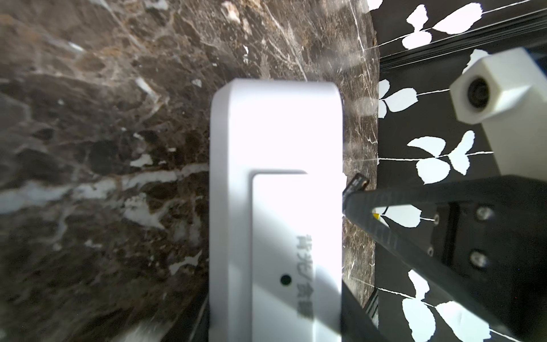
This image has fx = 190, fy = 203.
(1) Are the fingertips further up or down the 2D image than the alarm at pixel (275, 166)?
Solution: Down.
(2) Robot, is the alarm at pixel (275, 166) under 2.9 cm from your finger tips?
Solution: No.
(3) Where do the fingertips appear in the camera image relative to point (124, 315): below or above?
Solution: Above.
